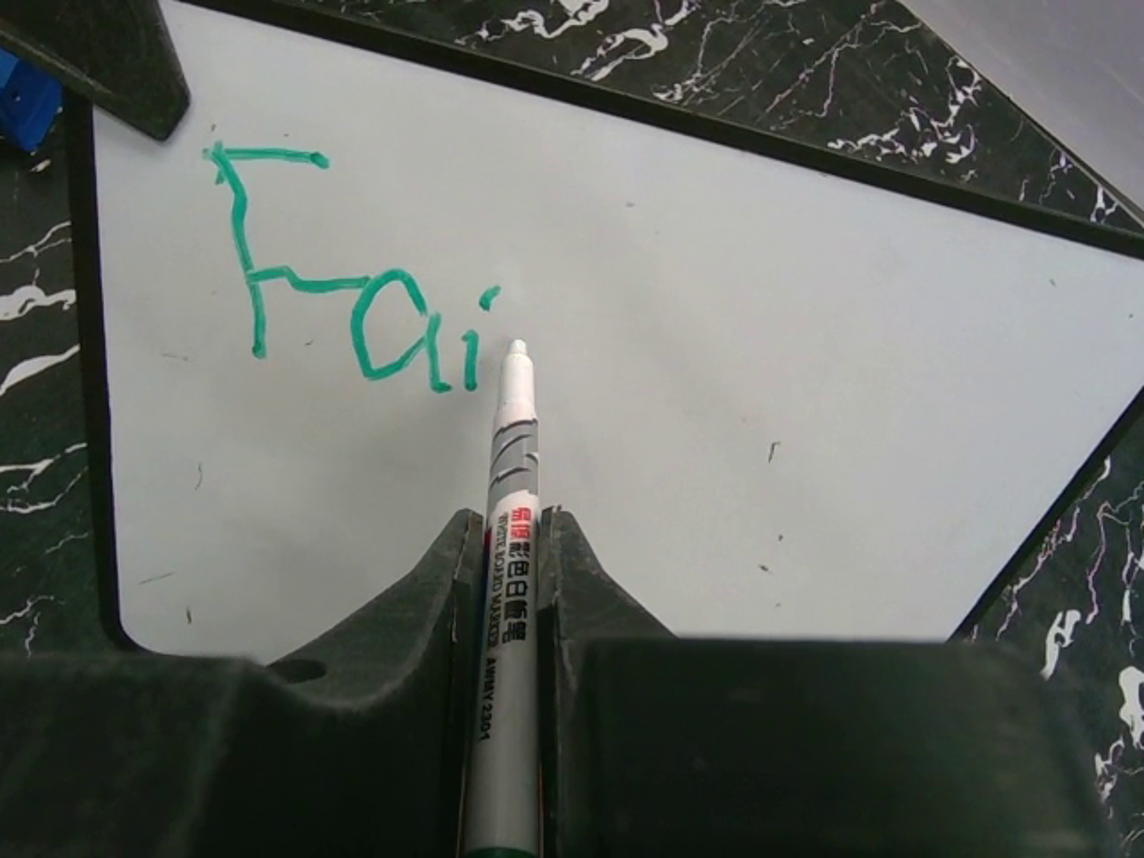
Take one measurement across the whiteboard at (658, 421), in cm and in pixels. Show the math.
Actual size: about 29.1 cm
Edges: (87, 311), (1057, 499)
Size in the image = sqrt((1057 - 87)^2 + (499 - 311)^2) = 988 px
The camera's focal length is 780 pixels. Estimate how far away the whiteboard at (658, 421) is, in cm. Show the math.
Depth = focal length * actual size / size in the image = 780 * 29.1 / 988 = 23.0 cm
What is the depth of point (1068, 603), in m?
0.40
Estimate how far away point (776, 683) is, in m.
0.03
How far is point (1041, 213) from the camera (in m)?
0.20
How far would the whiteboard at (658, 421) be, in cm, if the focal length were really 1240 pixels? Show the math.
Depth = focal length * actual size / size in the image = 1240 * 29.1 / 988 = 36.5 cm
